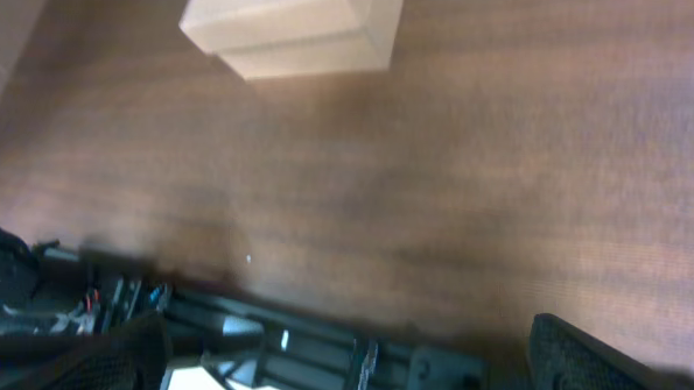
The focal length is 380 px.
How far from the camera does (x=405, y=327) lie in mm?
300

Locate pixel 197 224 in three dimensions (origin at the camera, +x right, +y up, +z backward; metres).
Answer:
(-0.170, -0.033, -0.432)

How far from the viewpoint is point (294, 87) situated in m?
0.43

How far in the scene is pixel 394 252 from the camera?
322 mm

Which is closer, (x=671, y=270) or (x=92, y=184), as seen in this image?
(x=671, y=270)

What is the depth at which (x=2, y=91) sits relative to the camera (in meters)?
0.80

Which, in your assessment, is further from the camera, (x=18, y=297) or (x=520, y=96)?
(x=18, y=297)

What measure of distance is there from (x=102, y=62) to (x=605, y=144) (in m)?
0.74

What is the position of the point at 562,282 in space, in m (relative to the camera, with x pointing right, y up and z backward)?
(0.151, -0.061, -0.263)

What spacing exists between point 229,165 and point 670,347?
1.361 feet

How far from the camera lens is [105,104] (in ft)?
1.97

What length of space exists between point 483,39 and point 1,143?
86.9 centimetres

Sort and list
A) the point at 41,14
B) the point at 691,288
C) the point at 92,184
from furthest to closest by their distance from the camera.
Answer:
the point at 41,14 > the point at 92,184 > the point at 691,288

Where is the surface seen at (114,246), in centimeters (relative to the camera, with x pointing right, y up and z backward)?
(-29.6, -6.6, -48.3)

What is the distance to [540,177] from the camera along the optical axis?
11.40 inches

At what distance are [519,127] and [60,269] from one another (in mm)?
476

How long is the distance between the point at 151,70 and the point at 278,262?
0.40 metres

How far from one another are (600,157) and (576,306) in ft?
0.36

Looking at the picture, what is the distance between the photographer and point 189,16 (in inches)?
15.17

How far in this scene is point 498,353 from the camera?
267 millimetres

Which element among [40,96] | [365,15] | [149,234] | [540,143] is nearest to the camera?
[540,143]

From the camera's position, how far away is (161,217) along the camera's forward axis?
18.19 inches

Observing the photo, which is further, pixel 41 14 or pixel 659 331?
pixel 41 14
